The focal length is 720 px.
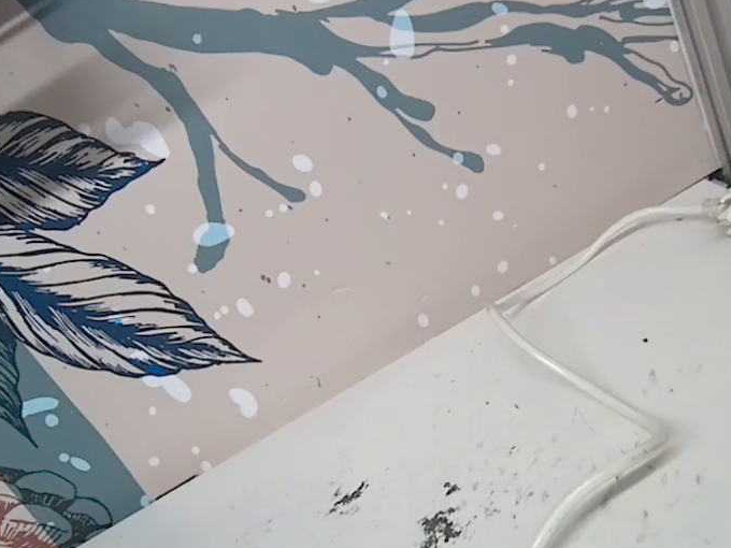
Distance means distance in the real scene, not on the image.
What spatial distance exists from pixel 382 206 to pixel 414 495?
9.54 inches

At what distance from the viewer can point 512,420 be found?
0.43m

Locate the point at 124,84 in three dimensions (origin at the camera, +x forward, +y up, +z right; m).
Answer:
(0.561, 0.122, -0.165)

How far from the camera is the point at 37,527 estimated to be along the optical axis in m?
0.64

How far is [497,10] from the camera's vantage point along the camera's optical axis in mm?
550

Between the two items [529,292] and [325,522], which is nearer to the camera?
[325,522]

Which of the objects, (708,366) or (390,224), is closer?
(708,366)

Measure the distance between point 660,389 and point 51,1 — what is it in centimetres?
46.5

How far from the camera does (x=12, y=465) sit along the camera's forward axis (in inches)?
24.80

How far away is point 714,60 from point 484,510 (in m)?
0.38

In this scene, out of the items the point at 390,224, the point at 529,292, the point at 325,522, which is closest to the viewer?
the point at 325,522

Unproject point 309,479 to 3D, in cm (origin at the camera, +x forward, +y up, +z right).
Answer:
(50.1, -13.6, -3.5)

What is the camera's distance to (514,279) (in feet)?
1.99

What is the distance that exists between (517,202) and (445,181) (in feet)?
0.20

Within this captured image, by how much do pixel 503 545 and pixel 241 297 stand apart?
0.33 metres

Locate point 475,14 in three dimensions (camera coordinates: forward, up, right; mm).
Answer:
(552, 177, 87)

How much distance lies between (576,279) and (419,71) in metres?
0.19

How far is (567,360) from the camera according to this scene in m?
0.45

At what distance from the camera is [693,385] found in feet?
1.19

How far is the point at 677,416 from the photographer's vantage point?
34.8 centimetres

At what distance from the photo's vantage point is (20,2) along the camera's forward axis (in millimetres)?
545

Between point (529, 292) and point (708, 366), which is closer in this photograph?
point (708, 366)

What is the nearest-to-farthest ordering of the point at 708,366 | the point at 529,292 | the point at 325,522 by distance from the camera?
the point at 708,366
the point at 325,522
the point at 529,292
